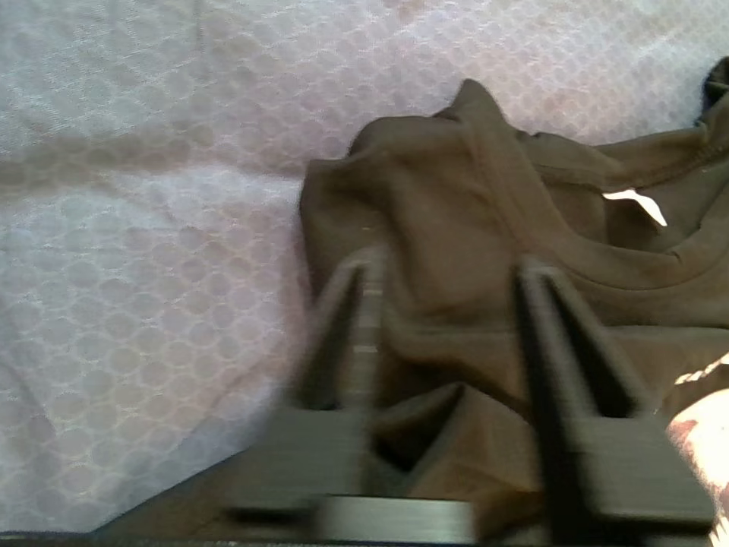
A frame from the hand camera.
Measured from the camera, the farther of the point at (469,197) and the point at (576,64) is the point at (576,64).
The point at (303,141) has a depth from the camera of 6 in.
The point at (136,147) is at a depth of 5 in.
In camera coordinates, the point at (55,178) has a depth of 5 in.
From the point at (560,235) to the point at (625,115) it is 4 in.
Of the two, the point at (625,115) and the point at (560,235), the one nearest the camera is the point at (560,235).
